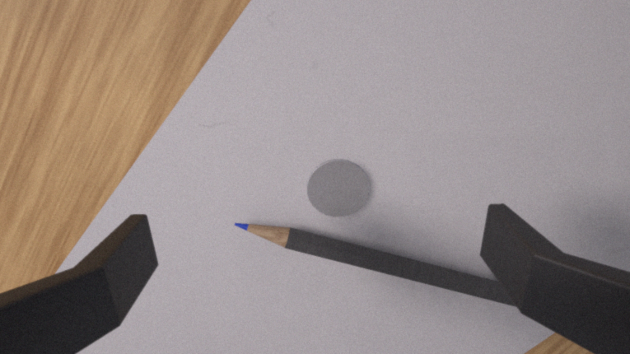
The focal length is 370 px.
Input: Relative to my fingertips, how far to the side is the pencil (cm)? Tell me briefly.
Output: 2.7 centimeters to the right, roughly.
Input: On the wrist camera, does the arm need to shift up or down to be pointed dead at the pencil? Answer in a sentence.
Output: It's down.
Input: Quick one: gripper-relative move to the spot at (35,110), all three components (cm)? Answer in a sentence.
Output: It's 10.7 centimeters to the left, 1.9 centimeters up and 5.9 centimeters forward.
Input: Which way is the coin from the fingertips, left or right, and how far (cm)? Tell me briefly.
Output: Maybe 0.9 centimeters to the right.
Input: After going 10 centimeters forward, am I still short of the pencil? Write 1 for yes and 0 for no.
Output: 0
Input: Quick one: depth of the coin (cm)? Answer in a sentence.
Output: Its depth is about 15.1 centimeters.
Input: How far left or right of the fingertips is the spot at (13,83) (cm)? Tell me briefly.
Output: Looks like 11.2 centimeters to the left.
